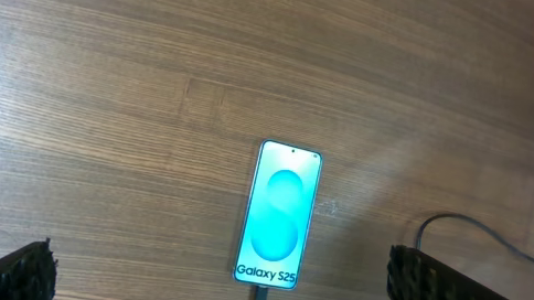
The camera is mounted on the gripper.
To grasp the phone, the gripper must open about 6.9 cm.
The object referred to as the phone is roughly 14.6 cm long.
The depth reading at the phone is 37.5 cm.
